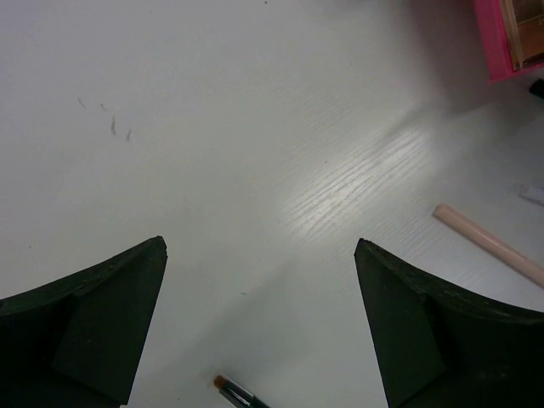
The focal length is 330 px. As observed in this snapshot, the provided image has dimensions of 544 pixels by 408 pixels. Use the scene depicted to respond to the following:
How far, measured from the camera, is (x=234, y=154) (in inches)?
12.16

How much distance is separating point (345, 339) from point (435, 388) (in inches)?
9.03

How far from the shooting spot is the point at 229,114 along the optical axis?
0.313 metres

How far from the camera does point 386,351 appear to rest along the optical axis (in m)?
0.110

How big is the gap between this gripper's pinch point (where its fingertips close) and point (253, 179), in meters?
0.163

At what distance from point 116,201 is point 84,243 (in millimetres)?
46

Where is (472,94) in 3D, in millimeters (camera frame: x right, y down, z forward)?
(192, -107, 322)

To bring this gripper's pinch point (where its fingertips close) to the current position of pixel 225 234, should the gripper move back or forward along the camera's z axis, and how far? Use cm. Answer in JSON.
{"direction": "forward", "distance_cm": 15.1}

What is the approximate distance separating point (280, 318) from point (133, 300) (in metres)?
0.195

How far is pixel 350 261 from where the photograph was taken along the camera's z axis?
29.9cm

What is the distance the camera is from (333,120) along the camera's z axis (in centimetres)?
31.5

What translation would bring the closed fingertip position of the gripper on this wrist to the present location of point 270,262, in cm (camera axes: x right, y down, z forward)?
(0.3, 3.3, 14.8)

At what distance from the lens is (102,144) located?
1.006ft

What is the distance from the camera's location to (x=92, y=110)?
12.21 inches

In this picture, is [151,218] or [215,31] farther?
[215,31]

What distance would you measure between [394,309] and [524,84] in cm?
34.0

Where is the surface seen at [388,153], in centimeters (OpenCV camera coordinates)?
(10.6, -4.8, 31.2)

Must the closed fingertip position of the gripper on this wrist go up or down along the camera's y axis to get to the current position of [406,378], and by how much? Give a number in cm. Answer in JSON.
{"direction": "down", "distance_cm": 3.0}

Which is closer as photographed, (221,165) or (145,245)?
(145,245)

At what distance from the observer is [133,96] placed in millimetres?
313

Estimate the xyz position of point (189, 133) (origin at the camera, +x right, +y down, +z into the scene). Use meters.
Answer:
(-0.080, -0.066, 0.310)

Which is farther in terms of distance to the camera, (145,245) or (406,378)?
(145,245)

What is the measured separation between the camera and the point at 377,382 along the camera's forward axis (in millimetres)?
288

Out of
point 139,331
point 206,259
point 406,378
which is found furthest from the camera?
point 206,259

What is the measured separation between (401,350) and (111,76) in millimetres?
334

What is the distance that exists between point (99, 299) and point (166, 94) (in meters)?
0.261

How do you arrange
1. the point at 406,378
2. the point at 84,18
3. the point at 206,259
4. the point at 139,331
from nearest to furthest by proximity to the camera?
the point at 406,378
the point at 139,331
the point at 206,259
the point at 84,18
